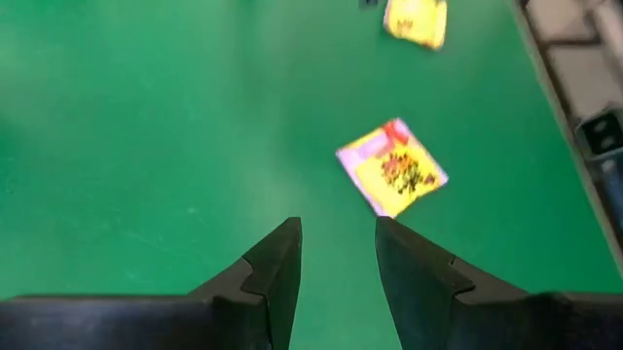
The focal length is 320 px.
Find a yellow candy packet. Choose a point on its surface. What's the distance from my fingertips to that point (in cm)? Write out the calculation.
Where the fingertips would meet: pixel (342, 232), depth ~ 11.0 cm
Yellow candy packet: pixel (414, 19), depth ~ 37.3 cm
Ahead = object depth - fingertip depth = 37.3 - 11.0 = 26.3 cm
Right of the fingertips ~ 11.0 cm
Down from the fingertips ~ -20.7 cm
Total distance = sqrt(ahead**2 + right**2 + down**2) = sqrt(26.3**2 + 11.0**2 + (-20.7)**2) = 35.2 cm
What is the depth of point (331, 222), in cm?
28.2
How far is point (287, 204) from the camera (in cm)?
28.2
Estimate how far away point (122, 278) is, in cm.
24.3
